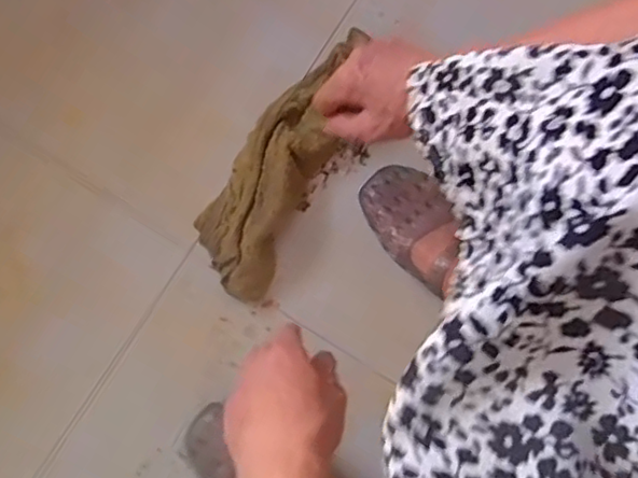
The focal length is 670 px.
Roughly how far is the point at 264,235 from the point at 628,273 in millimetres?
461

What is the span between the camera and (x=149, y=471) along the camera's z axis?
0.64m

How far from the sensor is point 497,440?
0.25m

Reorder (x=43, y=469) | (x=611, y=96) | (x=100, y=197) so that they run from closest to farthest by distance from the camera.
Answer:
(x=611, y=96) → (x=43, y=469) → (x=100, y=197)

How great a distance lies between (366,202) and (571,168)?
422mm

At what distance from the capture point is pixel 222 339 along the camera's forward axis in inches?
26.07

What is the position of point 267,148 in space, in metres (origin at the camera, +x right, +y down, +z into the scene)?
(-0.052, -0.092, 0.674)

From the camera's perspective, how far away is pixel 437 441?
0.830 feet

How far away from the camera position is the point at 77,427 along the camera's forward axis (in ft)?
2.09

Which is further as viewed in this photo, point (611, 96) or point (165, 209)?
point (165, 209)

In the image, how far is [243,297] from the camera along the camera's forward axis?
0.65 metres

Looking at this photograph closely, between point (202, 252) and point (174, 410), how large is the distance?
0.511 ft

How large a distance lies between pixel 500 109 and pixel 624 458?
142 millimetres

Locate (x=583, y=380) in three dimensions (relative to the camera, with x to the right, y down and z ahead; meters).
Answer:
(0.097, 0.052, 0.244)

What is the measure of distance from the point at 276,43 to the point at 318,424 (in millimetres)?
454

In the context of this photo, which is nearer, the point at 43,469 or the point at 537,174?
the point at 537,174

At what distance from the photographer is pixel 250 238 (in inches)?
25.35

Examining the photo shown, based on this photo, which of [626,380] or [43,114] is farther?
[43,114]

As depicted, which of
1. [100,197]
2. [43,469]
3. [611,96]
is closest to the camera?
[611,96]

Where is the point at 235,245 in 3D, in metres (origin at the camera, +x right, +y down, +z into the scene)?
(-0.080, 0.007, 0.641)

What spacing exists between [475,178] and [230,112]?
46.6 cm

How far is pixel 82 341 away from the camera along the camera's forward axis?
66.5 cm

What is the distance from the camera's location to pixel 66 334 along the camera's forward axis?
661 mm
